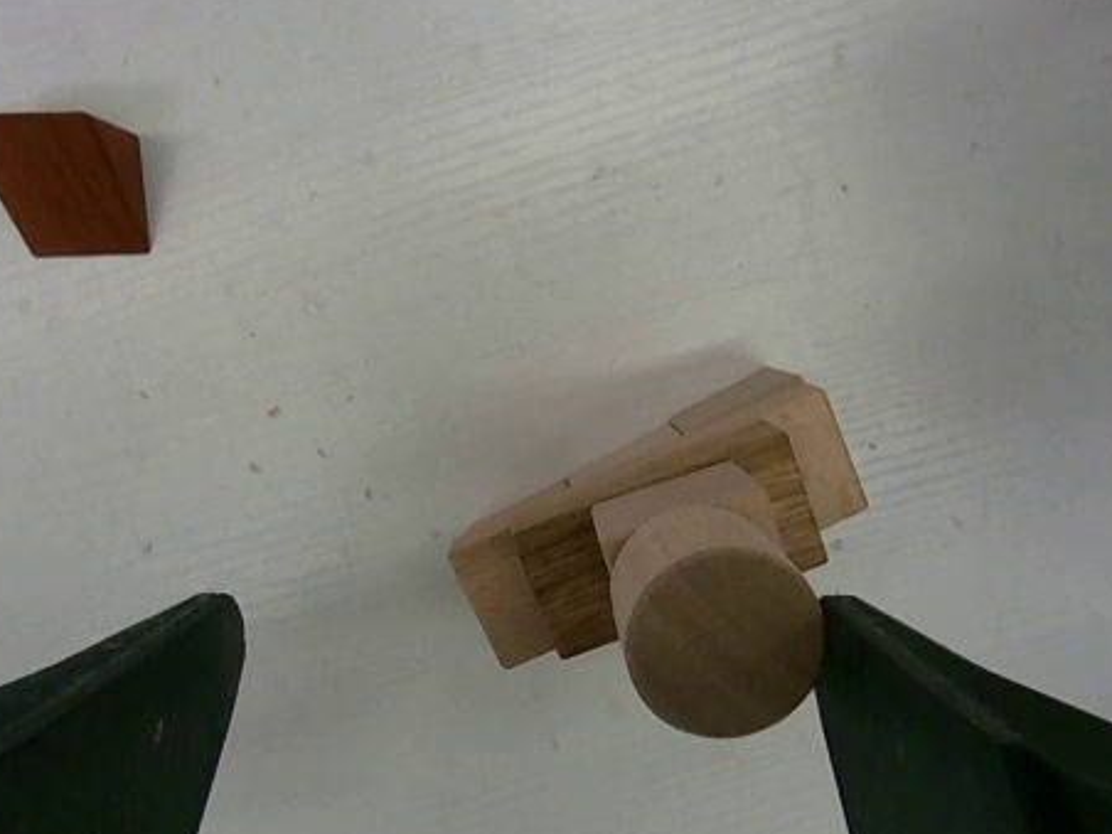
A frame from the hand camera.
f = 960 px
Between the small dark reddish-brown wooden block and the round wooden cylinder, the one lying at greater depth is the small dark reddish-brown wooden block.
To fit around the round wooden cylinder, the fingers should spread 28 mm.
